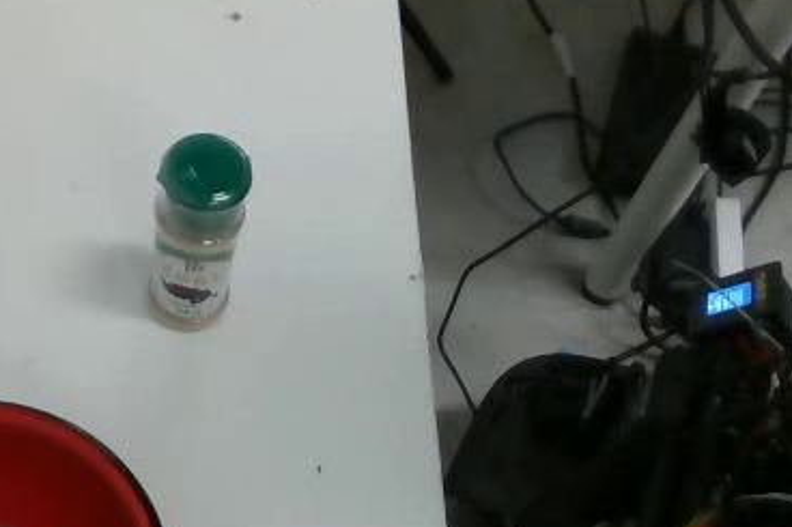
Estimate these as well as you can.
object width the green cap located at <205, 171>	0.037 meters.
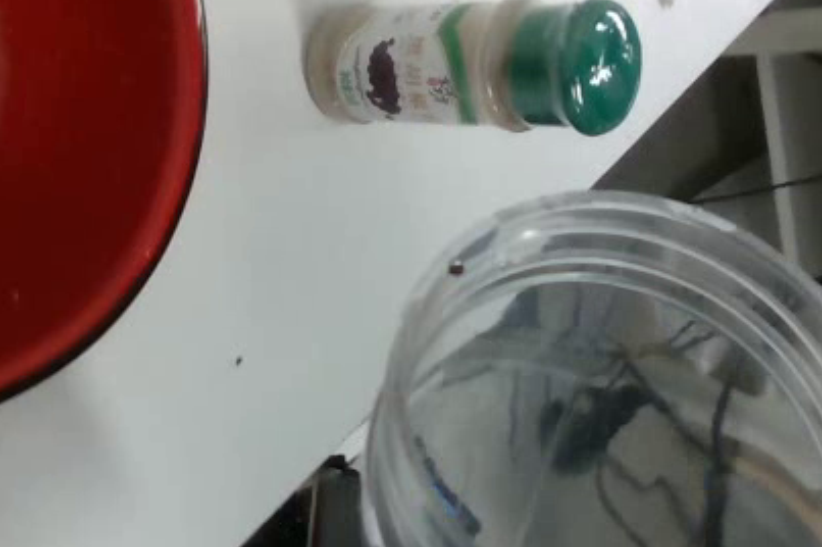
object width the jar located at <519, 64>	0.034 meters.
